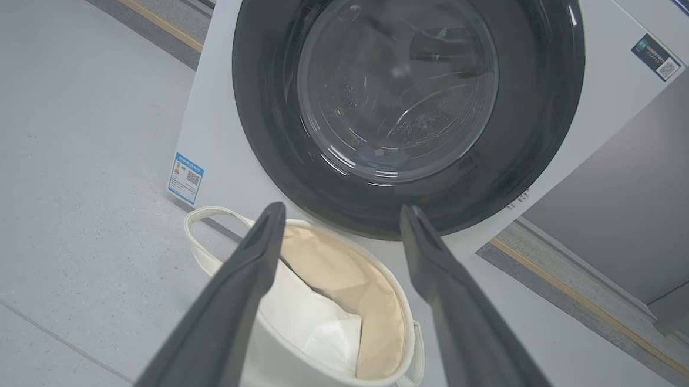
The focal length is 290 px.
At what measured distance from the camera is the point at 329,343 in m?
0.561

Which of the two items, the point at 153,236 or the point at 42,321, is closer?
the point at 42,321

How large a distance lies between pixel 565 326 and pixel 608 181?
0.700m

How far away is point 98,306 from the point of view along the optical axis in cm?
48.9

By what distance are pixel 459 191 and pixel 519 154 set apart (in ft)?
0.332

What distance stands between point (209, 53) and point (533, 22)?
47.9 cm

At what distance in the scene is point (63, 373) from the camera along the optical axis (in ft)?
1.340

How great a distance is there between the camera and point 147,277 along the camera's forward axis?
560 millimetres

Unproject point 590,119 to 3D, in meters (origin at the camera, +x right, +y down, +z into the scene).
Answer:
(0.346, -0.103, 0.383)

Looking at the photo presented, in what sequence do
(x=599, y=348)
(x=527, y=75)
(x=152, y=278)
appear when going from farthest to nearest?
1. (x=599, y=348)
2. (x=152, y=278)
3. (x=527, y=75)

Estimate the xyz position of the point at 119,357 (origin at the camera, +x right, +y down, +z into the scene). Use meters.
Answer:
(-0.351, 0.258, 0.456)

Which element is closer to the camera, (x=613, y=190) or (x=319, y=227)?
(x=319, y=227)

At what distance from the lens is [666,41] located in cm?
31.4

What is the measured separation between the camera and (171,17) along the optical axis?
47.57 inches

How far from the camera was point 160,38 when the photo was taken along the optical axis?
121.8 cm

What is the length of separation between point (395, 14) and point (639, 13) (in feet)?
0.989

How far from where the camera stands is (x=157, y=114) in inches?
36.03

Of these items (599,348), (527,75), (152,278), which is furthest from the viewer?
(599,348)

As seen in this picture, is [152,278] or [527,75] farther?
[152,278]

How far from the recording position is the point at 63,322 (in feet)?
1.475

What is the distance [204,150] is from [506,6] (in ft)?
1.864

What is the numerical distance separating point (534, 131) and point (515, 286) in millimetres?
1049

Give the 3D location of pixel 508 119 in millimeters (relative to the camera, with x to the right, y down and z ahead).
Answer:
(228, -102, 388)
